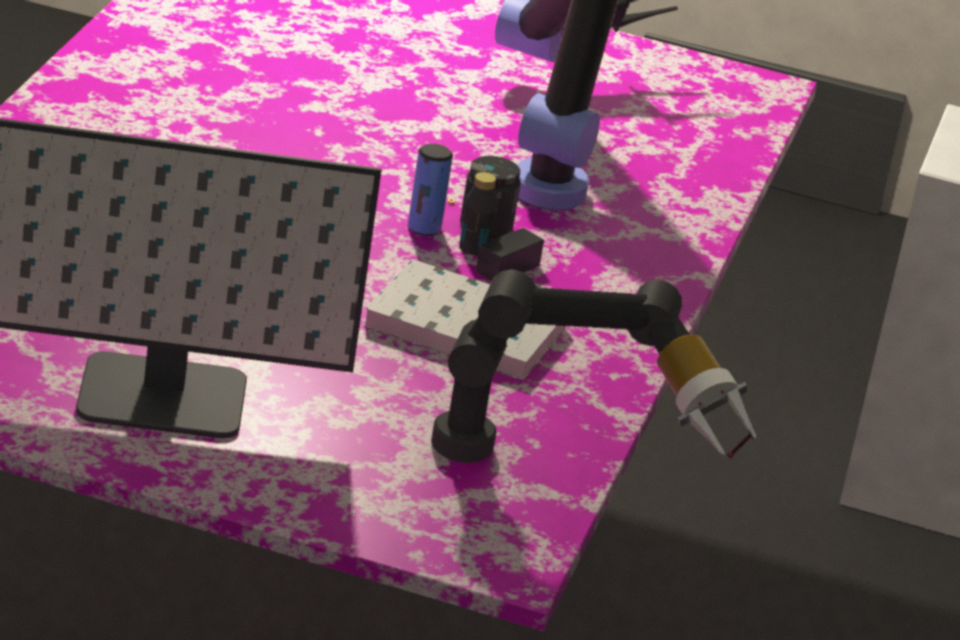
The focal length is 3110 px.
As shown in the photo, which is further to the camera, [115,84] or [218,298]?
[115,84]

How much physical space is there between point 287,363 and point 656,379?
57.1 centimetres

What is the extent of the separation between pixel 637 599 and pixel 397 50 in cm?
110.3

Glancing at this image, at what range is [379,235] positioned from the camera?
15.349 feet

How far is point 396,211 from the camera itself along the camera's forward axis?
475.0 centimetres

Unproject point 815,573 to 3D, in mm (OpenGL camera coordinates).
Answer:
(618, -467, -5737)

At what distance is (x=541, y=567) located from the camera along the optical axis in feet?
13.106

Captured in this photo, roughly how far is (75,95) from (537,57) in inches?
29.84

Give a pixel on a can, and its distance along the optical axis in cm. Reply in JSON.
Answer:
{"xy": [430, 189], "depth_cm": 465.3}

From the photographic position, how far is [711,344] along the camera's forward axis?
6398 millimetres

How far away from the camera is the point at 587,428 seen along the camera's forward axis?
14.094ft

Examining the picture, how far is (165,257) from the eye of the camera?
13.439 ft

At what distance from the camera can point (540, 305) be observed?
409.0 centimetres

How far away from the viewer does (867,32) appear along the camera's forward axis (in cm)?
681.8

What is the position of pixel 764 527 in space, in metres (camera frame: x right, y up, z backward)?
(0.534, -0.390, -5.844)

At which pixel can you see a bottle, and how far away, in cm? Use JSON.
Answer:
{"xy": [479, 214], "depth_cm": 463.0}

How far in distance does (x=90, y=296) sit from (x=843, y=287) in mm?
2866

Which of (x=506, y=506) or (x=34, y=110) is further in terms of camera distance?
(x=34, y=110)
